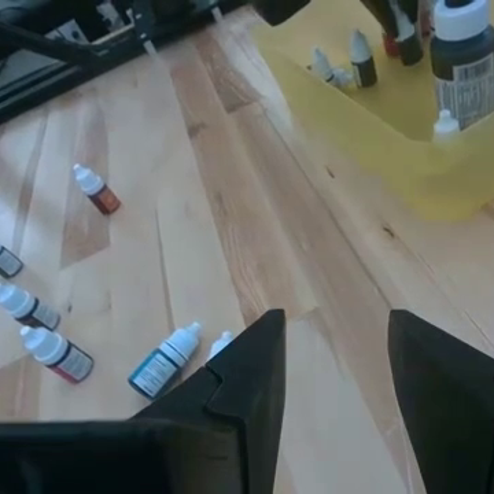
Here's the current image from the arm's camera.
(1) Measure the sideways offset of the small blue-capped bottle from the jaws. Report lengths in cm. Round it.
Solution: left 9
(2) Say how the jaws should travel, in their own frame, to arrive at the yellow bin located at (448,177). Report lengths in cm. Round it.
Solution: right 7, up 1, forward 13
(3) Left or right of the claw is the white cap located at (460,21)?
Solution: right
(4) Give the along-axis distance from the fingertip plane to the white cap located at (460,21). Report lengths in cm. Round it.
Solution: 17
(5) Given the wrist camera frame, should the end effector be moved up or down to point directly at the small blue-capped bottle?
Solution: down
(6) How far ahead along the tool axis is the small blue-capped bottle from the TCP? Report lengths in cm. Round it.
Solution: 10
